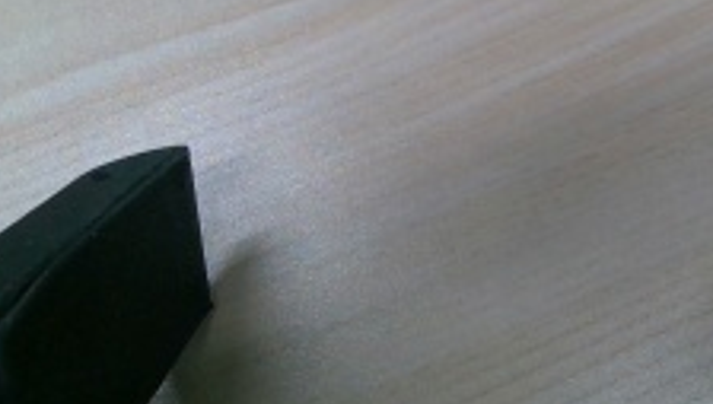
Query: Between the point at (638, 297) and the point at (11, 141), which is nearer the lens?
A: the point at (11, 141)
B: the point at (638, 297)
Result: B
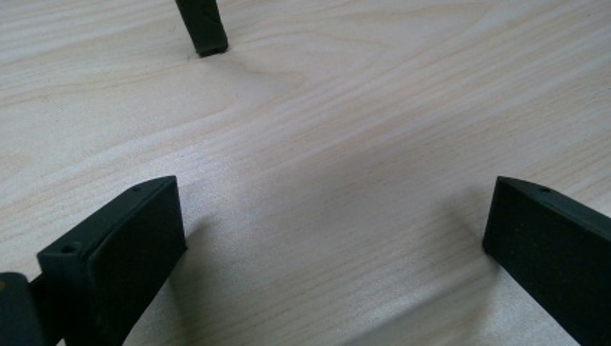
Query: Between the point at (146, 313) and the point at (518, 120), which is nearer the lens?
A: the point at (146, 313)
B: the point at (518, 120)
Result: A
